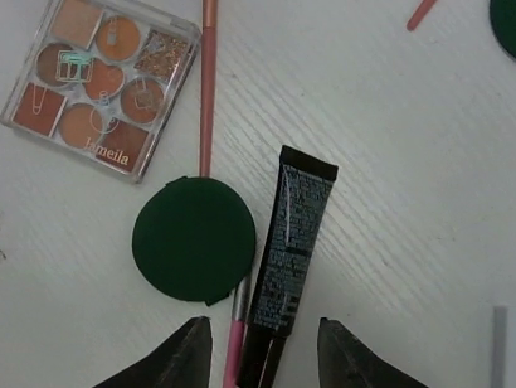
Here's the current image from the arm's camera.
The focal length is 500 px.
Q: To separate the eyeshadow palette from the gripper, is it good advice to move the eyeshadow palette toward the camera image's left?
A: yes
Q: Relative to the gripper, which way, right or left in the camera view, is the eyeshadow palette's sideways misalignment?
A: left
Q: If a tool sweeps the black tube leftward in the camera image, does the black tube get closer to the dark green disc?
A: yes
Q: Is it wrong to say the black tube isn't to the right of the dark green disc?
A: yes
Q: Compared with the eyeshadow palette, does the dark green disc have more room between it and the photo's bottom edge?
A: no
